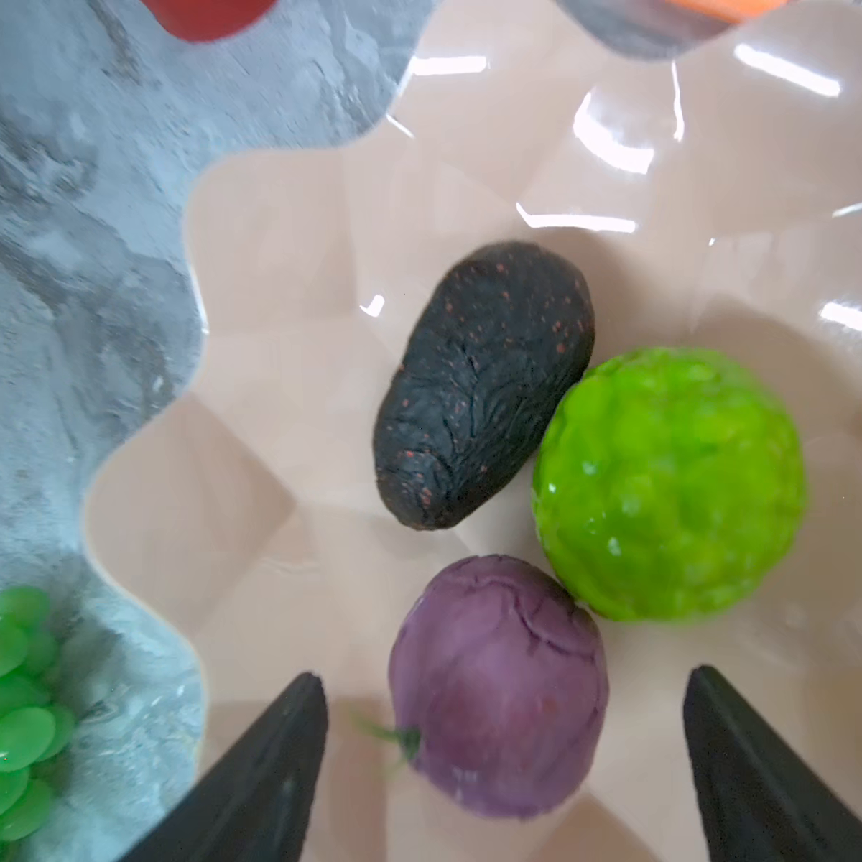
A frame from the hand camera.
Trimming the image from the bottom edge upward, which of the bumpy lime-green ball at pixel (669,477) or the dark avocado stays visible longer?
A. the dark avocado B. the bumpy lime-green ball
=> A
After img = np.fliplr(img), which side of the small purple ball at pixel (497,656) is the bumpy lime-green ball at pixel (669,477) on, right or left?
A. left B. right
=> A
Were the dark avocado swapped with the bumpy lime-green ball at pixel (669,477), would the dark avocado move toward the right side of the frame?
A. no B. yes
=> B
